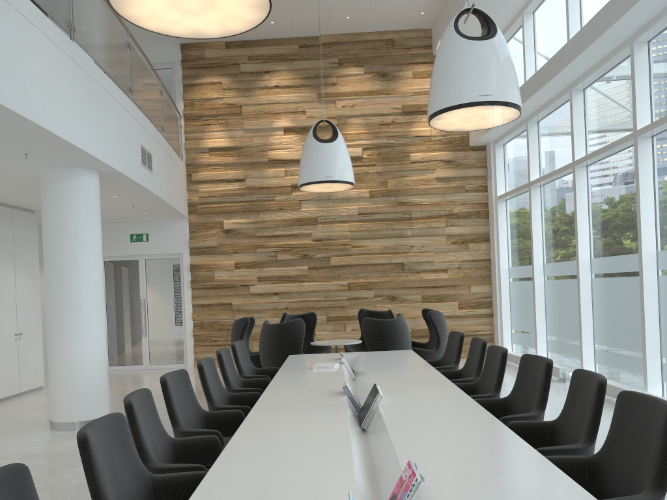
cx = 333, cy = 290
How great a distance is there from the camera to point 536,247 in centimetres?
981

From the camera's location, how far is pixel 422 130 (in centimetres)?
1168

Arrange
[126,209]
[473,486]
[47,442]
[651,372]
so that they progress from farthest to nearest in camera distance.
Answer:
[126,209]
[651,372]
[47,442]
[473,486]

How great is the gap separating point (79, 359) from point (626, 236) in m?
6.84

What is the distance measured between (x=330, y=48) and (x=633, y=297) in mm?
7805

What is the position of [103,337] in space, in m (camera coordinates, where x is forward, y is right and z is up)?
(7.05, -2.80, -0.58)

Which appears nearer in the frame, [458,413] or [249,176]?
[458,413]

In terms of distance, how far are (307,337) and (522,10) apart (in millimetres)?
6715

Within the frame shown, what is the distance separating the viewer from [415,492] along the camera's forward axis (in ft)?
6.90

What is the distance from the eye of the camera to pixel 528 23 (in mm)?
9804

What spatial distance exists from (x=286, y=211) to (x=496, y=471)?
984cm

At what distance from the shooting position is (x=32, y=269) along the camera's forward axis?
9.85 m

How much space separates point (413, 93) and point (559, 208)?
4.19 metres

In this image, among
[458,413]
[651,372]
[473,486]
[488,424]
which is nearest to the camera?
[473,486]

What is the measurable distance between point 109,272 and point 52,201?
18.4 ft

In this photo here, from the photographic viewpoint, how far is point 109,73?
7131 mm

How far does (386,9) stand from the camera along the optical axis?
10791 millimetres

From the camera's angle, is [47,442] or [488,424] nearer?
[488,424]

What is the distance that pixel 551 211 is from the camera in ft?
30.9

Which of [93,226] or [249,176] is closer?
[93,226]

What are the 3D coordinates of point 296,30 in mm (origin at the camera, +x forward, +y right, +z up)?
(11502, -733, 5174)

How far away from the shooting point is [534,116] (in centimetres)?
953

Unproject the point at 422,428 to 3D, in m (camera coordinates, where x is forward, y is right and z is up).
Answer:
(3.17, 0.49, -0.76)
